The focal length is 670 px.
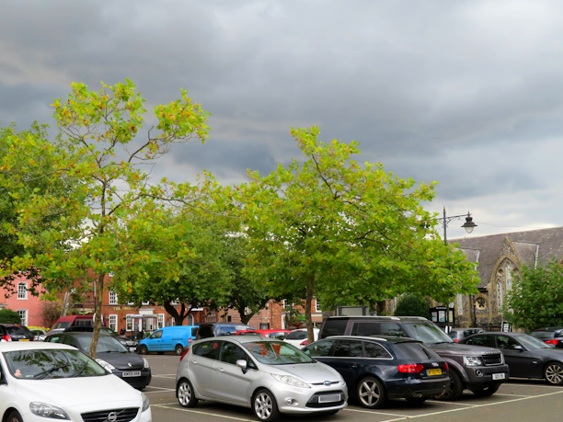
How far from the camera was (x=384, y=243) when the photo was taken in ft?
72.9

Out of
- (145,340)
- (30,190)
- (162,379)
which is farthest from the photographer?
(145,340)

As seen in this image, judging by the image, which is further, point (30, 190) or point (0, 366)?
point (30, 190)

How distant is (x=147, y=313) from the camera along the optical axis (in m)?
71.5

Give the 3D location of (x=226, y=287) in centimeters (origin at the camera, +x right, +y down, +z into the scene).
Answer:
(-415, 578, 5033)

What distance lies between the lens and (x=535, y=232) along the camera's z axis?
6623 centimetres

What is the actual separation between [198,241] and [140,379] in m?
29.8

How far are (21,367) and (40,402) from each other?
1.16m

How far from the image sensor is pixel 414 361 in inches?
537

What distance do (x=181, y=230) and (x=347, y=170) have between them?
343 inches

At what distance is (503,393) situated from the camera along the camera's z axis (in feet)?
56.0

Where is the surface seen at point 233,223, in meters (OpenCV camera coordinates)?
(-1.17, 0.32, 16.16)

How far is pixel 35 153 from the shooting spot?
14624 millimetres

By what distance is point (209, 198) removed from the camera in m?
14.9

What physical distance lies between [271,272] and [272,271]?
103mm

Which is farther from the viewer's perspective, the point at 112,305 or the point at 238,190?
the point at 112,305

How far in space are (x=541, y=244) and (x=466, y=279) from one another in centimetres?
4250

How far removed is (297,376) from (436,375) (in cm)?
357

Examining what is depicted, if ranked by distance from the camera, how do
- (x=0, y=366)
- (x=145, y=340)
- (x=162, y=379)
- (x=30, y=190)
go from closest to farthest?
(x=0, y=366), (x=162, y=379), (x=30, y=190), (x=145, y=340)

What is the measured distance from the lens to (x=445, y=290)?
2458 cm

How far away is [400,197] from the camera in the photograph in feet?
74.1

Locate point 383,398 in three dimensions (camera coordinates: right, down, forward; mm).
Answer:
(2050, 3793, 13438)

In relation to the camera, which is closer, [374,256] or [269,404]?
[269,404]
